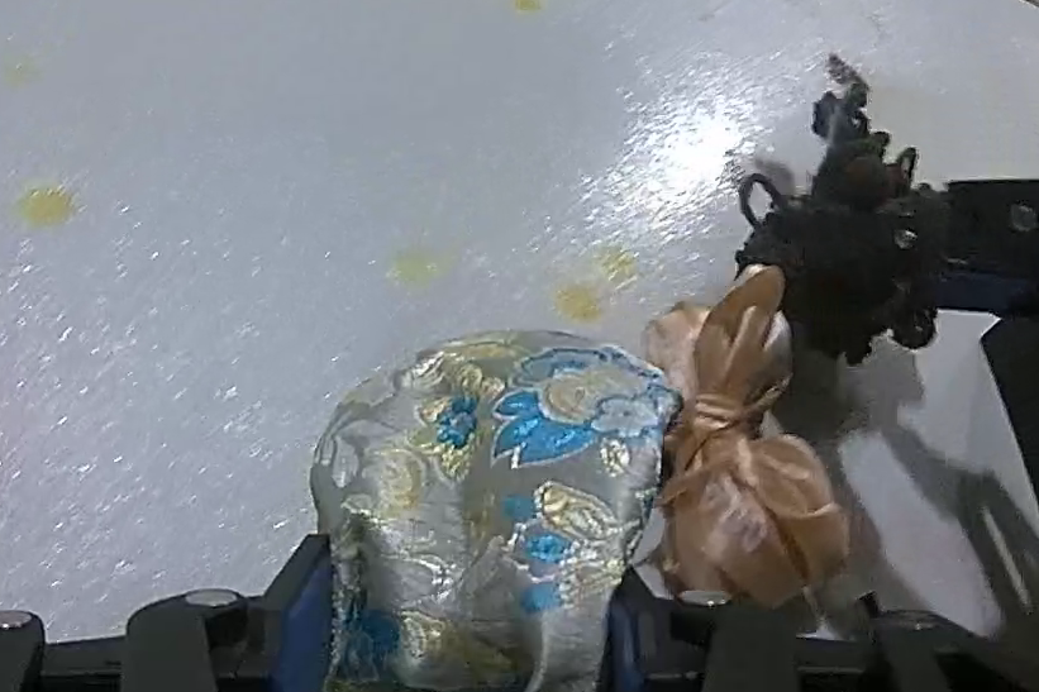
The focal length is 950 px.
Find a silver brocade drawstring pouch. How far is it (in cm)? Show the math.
Pixel: (486, 480)
Endpoints: (331, 549), (609, 598)
Size in the image = √((609 − 331)² + (598 − 549)²) = 282 px
Actual size ≈ 4.0 cm
Depth = focal length × actual size ÷ size in the image = 950 × 4.0 ÷ 282 = 13.5 cm
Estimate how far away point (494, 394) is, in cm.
14.4
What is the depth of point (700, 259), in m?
0.33
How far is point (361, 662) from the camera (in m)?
0.13
